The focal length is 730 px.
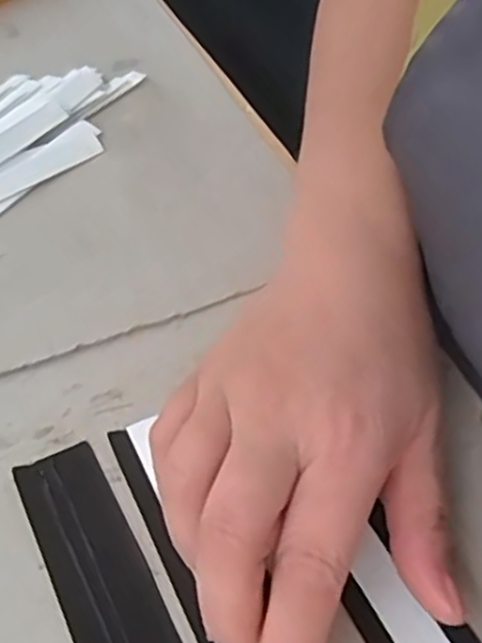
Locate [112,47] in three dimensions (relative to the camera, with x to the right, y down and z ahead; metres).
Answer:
(-0.085, -0.183, 0.467)

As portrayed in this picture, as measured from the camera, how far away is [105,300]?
0.331 metres

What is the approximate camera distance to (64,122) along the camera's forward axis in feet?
1.321

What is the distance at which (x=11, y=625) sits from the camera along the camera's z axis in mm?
243

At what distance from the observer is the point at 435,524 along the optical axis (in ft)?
0.792

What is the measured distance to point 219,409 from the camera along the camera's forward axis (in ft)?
0.786

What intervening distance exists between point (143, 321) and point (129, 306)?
0.011 m

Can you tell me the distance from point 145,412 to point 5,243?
12.5 centimetres

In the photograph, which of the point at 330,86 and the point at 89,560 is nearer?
the point at 89,560

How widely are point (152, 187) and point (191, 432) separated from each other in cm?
18.9

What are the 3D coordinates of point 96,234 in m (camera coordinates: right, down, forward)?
(-0.074, -0.045, 0.364)

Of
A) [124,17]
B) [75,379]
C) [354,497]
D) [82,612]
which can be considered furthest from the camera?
[124,17]

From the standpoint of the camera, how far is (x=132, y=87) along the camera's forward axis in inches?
17.27

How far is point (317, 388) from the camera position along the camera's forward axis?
233 millimetres

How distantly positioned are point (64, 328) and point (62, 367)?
20mm

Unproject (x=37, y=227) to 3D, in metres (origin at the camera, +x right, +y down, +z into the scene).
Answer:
(-0.106, -0.049, 0.367)

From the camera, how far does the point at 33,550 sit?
260 mm

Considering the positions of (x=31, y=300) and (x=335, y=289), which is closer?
(x=335, y=289)

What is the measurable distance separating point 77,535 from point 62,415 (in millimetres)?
51

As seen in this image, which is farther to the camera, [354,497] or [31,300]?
[31,300]

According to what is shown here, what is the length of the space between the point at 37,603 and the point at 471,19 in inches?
9.11

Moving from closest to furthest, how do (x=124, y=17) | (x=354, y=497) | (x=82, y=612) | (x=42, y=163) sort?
(x=354, y=497), (x=82, y=612), (x=42, y=163), (x=124, y=17)

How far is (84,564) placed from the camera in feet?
0.846
